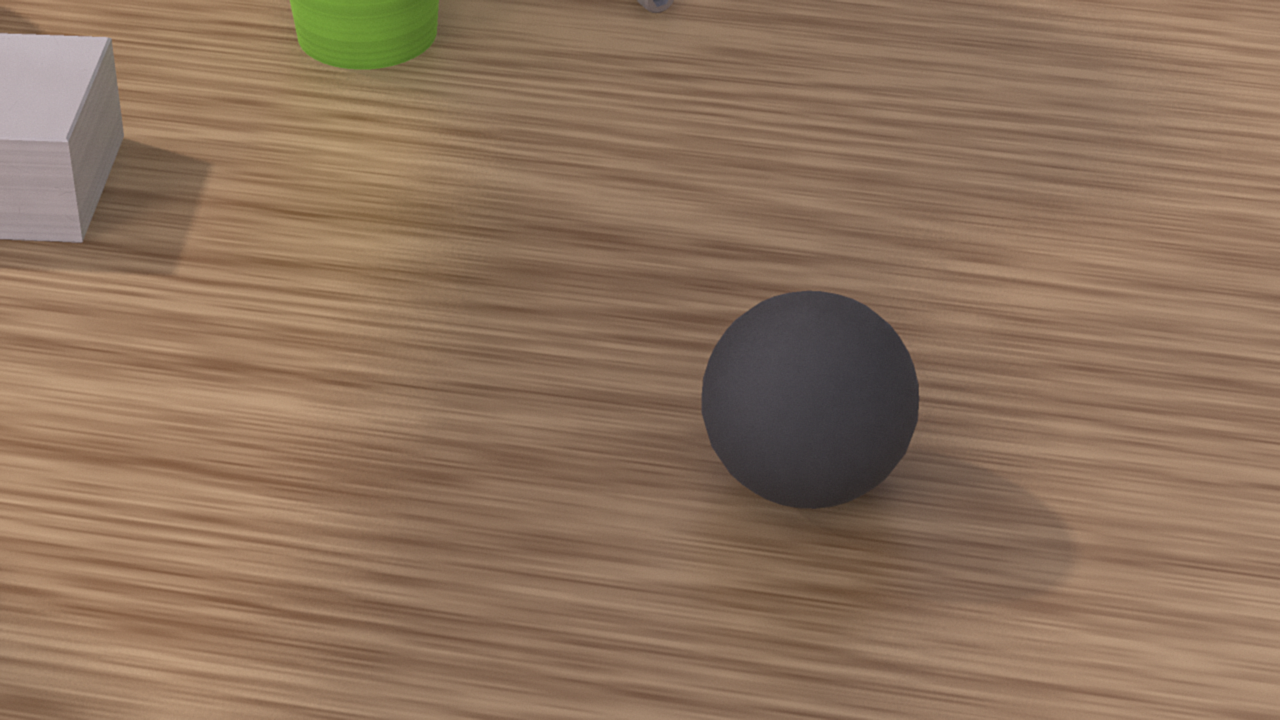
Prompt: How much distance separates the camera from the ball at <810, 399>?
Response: Approximately 760 millimetres.

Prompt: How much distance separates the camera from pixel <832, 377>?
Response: Approximately 761 millimetres.

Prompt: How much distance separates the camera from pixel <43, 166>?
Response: Approximately 881 millimetres.

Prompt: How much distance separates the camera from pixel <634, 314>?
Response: Approximately 867 millimetres.

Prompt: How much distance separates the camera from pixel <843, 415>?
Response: Approximately 761 millimetres.

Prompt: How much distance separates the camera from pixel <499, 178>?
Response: Approximately 923 millimetres.

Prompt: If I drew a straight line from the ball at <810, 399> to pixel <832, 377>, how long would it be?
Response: Approximately 8 millimetres.

